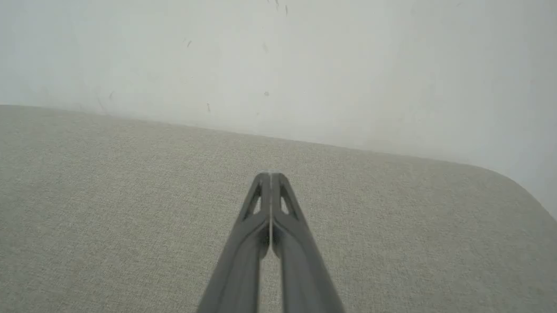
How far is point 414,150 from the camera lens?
0.532m

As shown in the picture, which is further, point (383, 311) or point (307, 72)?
point (307, 72)

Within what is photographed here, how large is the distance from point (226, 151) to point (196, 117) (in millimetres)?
216

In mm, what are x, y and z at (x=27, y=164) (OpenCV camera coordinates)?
(-331, 10, 328)

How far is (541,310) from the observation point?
222 millimetres

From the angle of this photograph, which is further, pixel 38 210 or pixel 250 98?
pixel 250 98

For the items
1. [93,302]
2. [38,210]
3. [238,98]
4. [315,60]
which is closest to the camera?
[93,302]

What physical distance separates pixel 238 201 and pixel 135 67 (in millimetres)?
413

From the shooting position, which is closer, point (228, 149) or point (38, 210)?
point (38, 210)

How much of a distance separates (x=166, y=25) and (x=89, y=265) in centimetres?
42.8

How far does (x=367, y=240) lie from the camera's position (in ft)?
0.883

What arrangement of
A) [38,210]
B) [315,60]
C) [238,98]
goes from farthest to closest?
[238,98]
[315,60]
[38,210]

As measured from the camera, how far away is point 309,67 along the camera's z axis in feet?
1.578

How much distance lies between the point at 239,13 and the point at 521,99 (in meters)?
0.512

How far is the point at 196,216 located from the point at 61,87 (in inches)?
22.23

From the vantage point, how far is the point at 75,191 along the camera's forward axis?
0.952ft

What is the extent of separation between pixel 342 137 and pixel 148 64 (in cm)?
42.1

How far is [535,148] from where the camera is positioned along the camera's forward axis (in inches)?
19.25

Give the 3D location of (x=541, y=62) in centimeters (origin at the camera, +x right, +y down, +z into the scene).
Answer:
(42.9, -15.3, 41.6)

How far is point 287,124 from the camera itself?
0.548 m

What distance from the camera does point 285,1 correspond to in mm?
431

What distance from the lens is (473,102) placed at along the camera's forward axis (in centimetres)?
46.6

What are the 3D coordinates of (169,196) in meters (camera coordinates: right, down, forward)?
(-0.126, 0.046, 0.297)
